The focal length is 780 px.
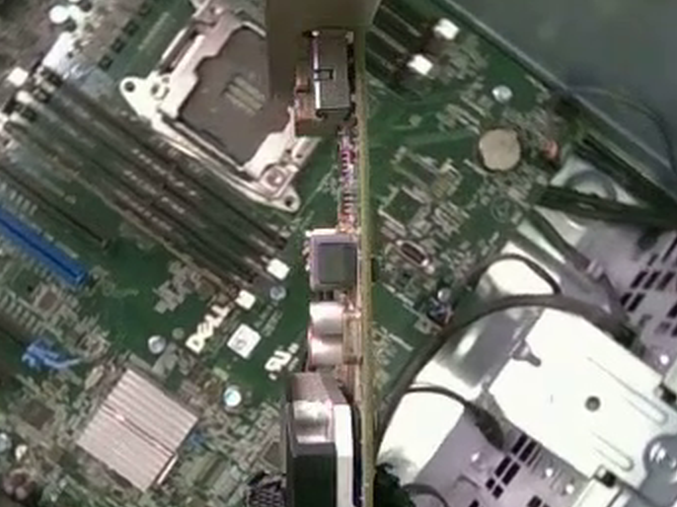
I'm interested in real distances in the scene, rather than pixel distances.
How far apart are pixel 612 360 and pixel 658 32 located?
0.393ft

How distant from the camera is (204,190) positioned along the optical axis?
0.36 meters

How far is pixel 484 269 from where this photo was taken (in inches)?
14.93

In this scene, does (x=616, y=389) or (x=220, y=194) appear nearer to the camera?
(x=616, y=389)

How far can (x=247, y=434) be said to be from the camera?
1.214 feet

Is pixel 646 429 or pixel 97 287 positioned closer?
pixel 646 429

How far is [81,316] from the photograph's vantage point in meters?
0.36

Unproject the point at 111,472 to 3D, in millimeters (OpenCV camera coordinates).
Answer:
(-109, 105, 364)

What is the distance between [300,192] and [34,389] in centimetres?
15.9

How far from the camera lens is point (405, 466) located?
1.271ft

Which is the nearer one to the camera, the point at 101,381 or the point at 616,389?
the point at 616,389

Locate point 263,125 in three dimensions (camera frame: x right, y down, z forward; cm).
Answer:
(-3.6, -6.1, 36.9)

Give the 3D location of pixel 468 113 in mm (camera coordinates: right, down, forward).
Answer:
(62, -67, 381)

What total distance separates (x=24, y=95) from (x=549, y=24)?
0.24m

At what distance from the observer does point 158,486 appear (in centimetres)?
36.5

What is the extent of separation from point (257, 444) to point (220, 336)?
0.06m

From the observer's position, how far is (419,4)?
37.7cm

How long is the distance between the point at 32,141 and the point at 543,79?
24.6 centimetres

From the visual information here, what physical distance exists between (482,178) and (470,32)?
70 millimetres

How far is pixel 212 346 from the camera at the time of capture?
36.9 centimetres

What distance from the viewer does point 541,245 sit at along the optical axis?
39.5 centimetres
